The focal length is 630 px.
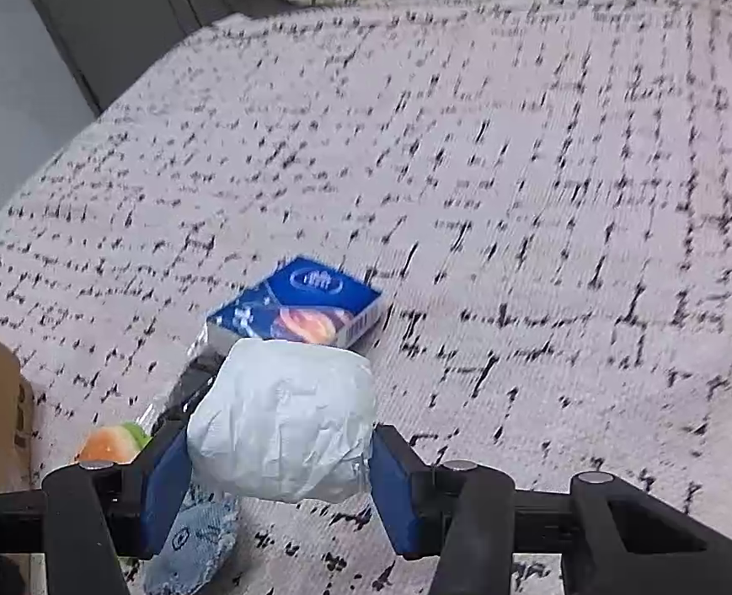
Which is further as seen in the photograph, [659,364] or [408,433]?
[408,433]

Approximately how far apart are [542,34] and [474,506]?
18.26 inches

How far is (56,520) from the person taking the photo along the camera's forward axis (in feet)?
0.240

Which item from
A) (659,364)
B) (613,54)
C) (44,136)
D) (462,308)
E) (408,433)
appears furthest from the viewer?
(44,136)

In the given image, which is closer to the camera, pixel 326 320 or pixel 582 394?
pixel 582 394

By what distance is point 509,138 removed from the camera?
38.6 cm

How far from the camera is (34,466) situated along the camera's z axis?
314 millimetres

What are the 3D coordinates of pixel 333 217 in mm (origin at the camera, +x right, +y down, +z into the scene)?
(-20, -49, 381)

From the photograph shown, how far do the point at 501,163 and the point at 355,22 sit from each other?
11.65 inches

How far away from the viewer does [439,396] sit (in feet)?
0.873

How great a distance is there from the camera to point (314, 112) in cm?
48.5

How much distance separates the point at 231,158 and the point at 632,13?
346 mm

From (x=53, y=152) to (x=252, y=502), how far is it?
5.223 feet

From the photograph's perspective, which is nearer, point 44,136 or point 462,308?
point 462,308

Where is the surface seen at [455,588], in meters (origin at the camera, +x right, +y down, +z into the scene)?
(0.011, 0.033, 0.065)

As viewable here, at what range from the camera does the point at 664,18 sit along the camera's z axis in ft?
1.382

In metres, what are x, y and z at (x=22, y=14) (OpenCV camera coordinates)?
(-0.891, -0.759, 1.368)

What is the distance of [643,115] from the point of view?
0.351 metres

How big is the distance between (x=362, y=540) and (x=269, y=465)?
0.110 metres

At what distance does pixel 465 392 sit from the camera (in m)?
0.260

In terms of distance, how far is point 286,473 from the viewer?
0.131 m

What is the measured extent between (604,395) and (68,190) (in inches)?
18.46

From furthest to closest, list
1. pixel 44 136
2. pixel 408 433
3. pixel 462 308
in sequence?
pixel 44 136, pixel 462 308, pixel 408 433
